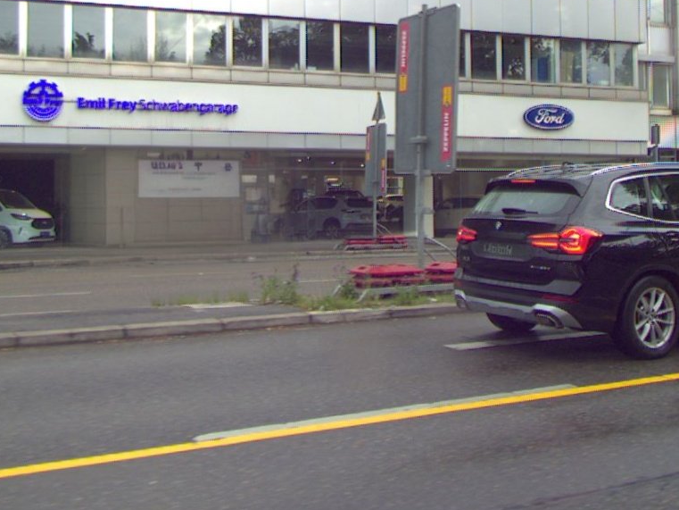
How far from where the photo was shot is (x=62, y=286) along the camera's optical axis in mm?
13608

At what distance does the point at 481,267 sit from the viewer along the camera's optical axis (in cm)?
794

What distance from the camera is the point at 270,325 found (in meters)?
8.87

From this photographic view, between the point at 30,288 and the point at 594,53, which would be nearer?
the point at 30,288

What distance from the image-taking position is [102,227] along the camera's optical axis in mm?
26182

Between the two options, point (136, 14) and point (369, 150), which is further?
point (136, 14)

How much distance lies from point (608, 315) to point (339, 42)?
97.6ft

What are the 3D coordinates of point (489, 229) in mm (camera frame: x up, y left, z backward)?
(223, -1306, -7803)

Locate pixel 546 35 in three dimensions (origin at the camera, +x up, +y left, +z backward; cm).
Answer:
(777, -759, -3227)

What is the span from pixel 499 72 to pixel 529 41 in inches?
107

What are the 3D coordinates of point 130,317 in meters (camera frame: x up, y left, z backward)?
(-0.58, 2.03, -8.48)

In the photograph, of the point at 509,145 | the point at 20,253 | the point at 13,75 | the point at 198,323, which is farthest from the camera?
the point at 509,145

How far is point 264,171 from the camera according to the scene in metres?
31.6

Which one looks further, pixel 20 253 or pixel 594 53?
pixel 594 53

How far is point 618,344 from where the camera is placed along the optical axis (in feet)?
24.9

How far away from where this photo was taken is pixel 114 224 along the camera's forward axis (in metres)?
26.4

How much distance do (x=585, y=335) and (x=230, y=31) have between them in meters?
24.2

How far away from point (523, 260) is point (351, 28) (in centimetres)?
2595

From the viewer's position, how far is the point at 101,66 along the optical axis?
2546 cm

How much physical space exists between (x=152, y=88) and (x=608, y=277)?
819 inches

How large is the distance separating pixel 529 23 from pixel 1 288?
2363cm

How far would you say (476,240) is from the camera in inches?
312

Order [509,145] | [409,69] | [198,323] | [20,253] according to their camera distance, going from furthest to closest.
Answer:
[509,145], [20,253], [409,69], [198,323]
